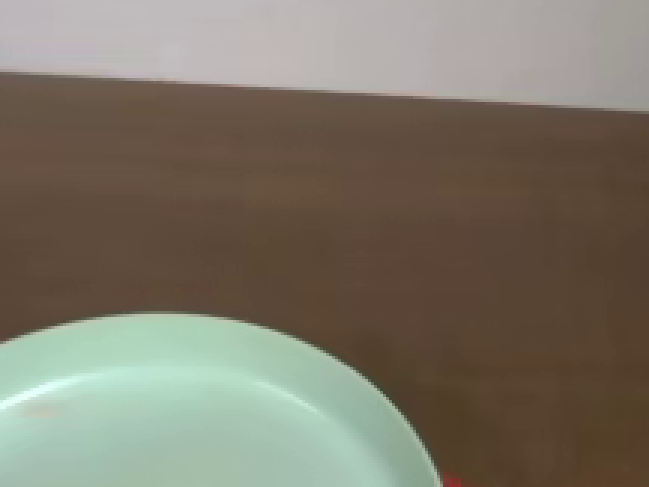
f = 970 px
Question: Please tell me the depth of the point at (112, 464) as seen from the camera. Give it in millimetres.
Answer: around 321 mm

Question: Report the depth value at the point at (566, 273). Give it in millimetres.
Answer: around 447 mm

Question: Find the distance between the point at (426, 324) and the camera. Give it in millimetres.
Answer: around 412 mm

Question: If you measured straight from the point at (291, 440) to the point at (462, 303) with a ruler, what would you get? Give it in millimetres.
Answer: around 132 mm

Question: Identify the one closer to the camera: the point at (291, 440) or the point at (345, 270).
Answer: the point at (291, 440)

